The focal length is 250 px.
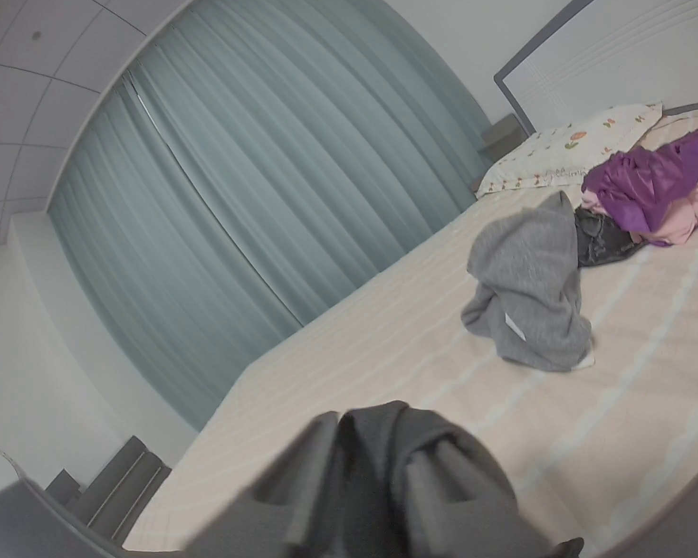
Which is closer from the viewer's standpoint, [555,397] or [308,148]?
[555,397]

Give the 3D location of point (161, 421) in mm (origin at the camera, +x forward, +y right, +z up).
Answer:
(1675, -1688, -1250)

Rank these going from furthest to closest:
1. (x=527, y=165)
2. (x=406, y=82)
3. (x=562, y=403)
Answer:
(x=406, y=82) > (x=527, y=165) > (x=562, y=403)

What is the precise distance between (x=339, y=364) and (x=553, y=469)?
1.556 feet

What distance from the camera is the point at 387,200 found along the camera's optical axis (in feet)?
4.420

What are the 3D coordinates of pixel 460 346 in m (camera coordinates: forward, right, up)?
(0.333, 0.163, -0.099)

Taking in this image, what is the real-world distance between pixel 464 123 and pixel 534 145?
0.706m

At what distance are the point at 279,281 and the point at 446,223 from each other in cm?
106.0

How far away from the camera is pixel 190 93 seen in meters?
1.235

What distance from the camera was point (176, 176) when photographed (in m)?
1.367

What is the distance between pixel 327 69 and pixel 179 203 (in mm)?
1241

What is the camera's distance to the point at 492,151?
1223 millimetres

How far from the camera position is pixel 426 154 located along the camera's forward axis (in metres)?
1.296

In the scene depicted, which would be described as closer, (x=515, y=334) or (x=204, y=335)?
(x=515, y=334)

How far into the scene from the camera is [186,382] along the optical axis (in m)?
1.758

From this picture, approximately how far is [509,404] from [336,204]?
131.1 centimetres

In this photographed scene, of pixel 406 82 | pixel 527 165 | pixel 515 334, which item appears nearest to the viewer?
pixel 515 334

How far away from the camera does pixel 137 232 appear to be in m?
1.467

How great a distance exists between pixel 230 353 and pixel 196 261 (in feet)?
2.268

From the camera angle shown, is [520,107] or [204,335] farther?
[204,335]

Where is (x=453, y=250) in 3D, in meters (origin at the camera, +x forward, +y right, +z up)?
(0.708, 0.315, 0.088)

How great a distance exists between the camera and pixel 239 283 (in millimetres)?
1509

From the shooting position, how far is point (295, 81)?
1.209 m
